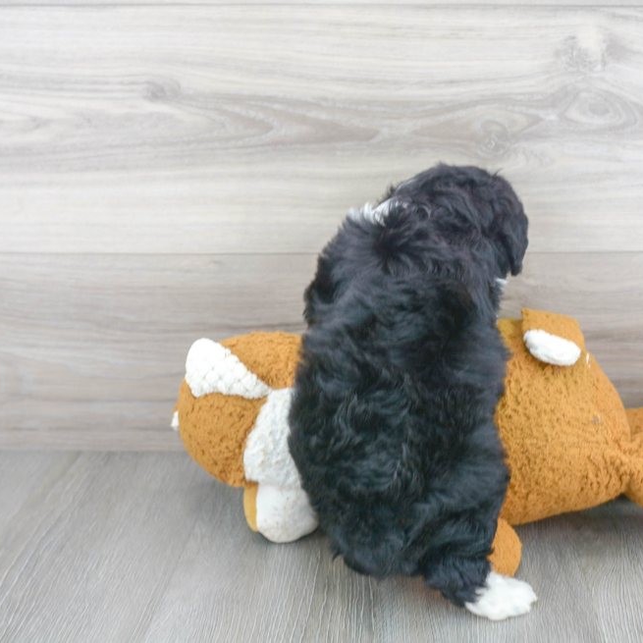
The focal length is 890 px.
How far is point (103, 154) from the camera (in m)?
0.864
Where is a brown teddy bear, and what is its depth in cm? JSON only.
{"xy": [551, 442], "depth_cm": 74.3}
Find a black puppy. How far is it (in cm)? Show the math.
Location: (414, 385)
Edges: (406, 573), (422, 173)
Apparent span = √((422 - 406)² + (573 - 173)²) = 400 px
Physical span ≈ 29.4 cm
Distance from the camera = focal length · physical span / apparent span = 890 · 29.4 / 400 = 65.4 cm
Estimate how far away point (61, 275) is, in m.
0.895
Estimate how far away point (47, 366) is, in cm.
92.9
